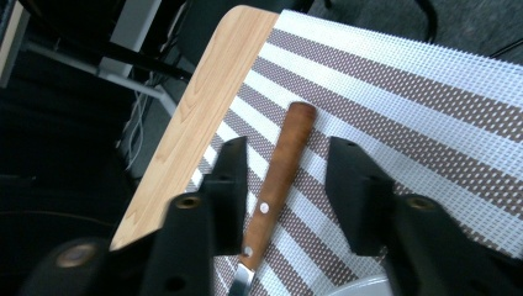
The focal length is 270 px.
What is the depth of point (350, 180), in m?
0.079
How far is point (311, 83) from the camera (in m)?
0.162
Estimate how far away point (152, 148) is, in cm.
161.4
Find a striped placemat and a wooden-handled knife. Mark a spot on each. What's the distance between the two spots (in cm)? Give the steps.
Striped placemat: pixel (431, 111), depth: about 11.4 cm
Wooden-handled knife: pixel (278, 179), depth: about 15.2 cm
Gap across the image: about 7.2 cm
Depth gap = 15.2 - 11.4 = 3.8 cm
Distance = sqrt(gap across the image^2 + depth gap^2) = sqrt(7.2^2 + 3.8^2) = 8.1 cm
